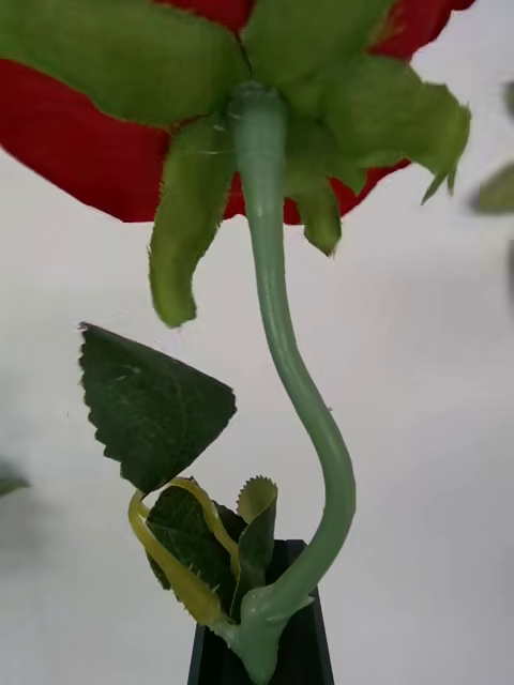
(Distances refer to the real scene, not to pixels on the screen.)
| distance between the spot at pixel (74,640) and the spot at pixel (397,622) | 27.9 cm. |
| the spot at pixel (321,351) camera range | 31.0 cm. |
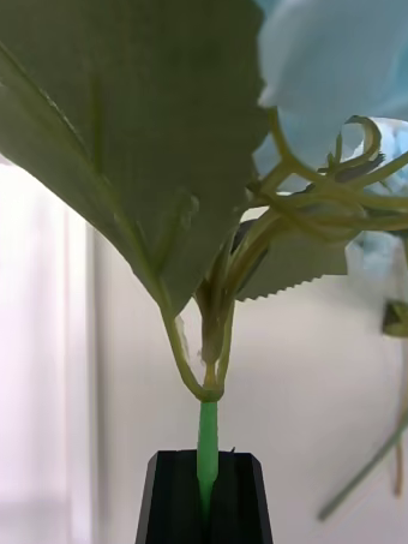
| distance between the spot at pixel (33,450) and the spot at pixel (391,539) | 29.5 cm. |
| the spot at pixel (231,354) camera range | 38.8 cm. |
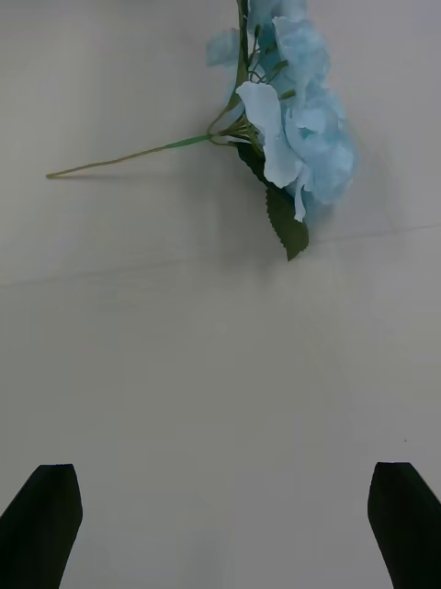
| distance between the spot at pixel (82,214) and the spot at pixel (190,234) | 11.1 cm. |
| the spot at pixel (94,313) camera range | 31.8 cm. |
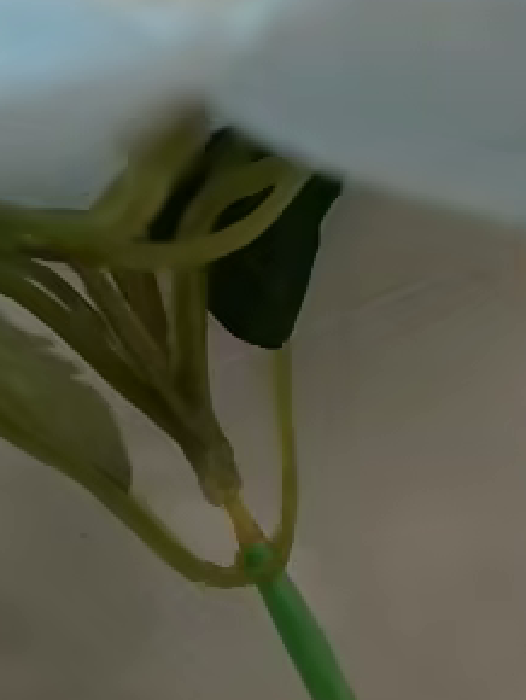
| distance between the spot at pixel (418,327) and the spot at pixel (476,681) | 4.8 cm. |
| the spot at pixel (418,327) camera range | 12.9 cm. |
